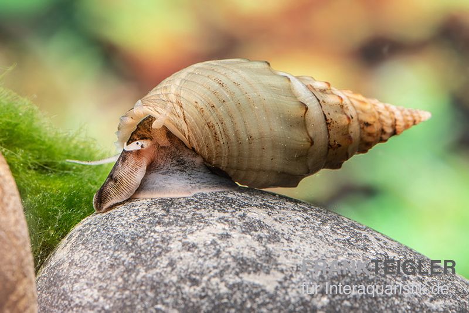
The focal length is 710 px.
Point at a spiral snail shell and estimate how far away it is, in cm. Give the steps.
Pixel: (264, 122)
Edges: (121, 117), (428, 117)
Size in pixels = 428 - 121 = 307 px
Actual size ≈ 2.7 cm
Distance from the camera = focal length * actual size / size in pixels = 710 * 2.7 / 307 = 6.2 cm
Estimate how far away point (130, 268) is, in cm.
5.3
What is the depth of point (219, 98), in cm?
6.2
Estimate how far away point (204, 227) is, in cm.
5.6
